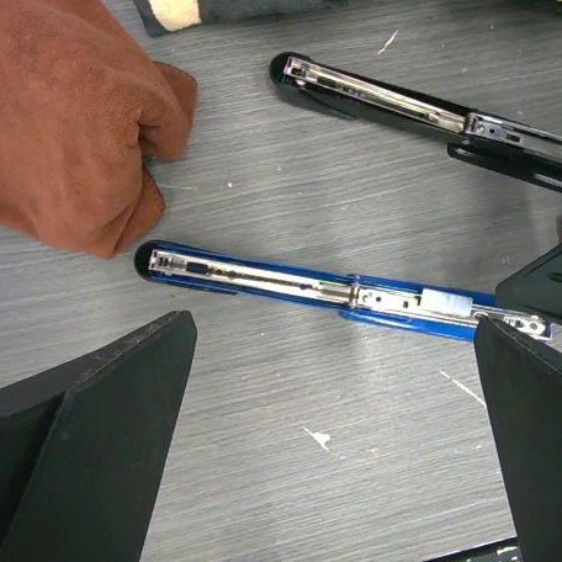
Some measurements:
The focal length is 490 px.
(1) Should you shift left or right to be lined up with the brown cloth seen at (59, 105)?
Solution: Left.
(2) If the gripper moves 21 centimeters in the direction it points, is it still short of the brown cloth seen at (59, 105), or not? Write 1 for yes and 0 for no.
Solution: 0
